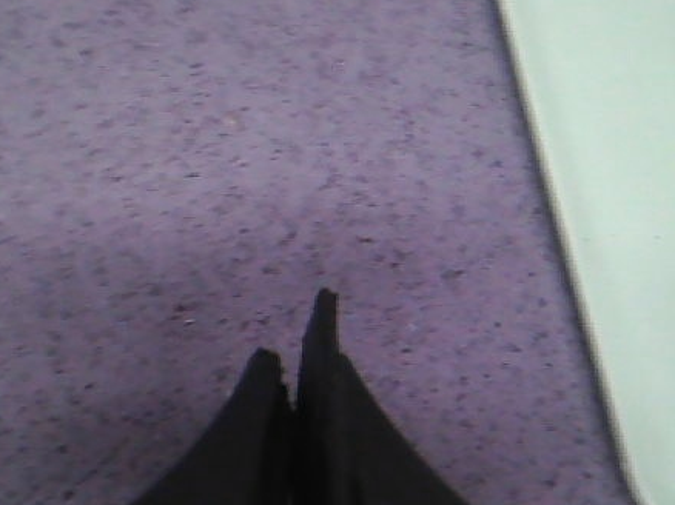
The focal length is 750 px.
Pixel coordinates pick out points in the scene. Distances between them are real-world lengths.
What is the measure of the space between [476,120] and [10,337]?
0.595 ft

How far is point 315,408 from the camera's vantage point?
0.109m

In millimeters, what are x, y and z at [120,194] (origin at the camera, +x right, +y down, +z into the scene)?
(-74, -20, 256)

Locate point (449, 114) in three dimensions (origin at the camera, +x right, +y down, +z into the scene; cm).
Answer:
(4.2, -5.2, 28.7)

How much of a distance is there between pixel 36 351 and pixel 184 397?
4.8 cm

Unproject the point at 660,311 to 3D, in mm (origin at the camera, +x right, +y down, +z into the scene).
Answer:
(113, 21, 272)

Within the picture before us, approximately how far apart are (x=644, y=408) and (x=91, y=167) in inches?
8.04

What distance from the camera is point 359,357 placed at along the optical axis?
0.824ft

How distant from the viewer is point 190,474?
83 mm

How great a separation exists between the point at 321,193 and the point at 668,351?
0.132 metres

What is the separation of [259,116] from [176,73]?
3.4cm

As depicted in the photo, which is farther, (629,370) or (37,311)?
(629,370)

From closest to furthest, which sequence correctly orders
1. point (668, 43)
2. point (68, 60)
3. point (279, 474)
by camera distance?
point (279, 474) < point (68, 60) < point (668, 43)

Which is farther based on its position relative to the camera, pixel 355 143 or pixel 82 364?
pixel 355 143

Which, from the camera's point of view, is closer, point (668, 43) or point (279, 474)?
point (279, 474)

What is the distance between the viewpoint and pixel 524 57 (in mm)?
289

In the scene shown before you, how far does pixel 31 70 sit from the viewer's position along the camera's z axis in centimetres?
26.5

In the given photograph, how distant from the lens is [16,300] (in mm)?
239

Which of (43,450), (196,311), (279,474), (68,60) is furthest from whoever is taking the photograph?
(68,60)

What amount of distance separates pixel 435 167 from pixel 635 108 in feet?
0.278

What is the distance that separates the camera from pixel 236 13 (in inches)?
11.24

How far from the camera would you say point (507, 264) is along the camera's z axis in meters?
0.271

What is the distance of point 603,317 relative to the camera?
26.8 cm
